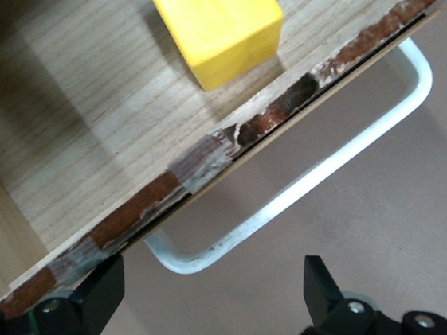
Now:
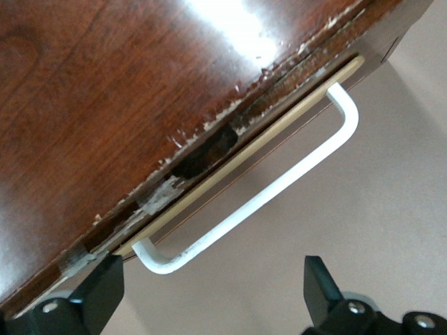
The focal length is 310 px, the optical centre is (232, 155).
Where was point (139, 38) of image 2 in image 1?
out of view
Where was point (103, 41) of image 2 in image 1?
out of view
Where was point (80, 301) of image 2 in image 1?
on the gripper
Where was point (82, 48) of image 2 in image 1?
out of view
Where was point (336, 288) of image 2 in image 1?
on the gripper
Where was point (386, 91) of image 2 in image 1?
out of view
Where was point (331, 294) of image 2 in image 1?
on the gripper
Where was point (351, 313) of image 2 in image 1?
on the gripper
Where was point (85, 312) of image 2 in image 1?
on the gripper
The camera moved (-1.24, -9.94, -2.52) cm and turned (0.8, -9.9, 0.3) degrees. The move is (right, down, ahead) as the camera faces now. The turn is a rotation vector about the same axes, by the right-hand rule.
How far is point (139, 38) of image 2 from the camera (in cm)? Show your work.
In image 1: out of view, so can't triangulate
Estimated depth: about 15.0 cm
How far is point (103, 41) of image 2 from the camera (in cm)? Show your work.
In image 1: out of view, so can't triangulate
Estimated depth: about 15.5 cm
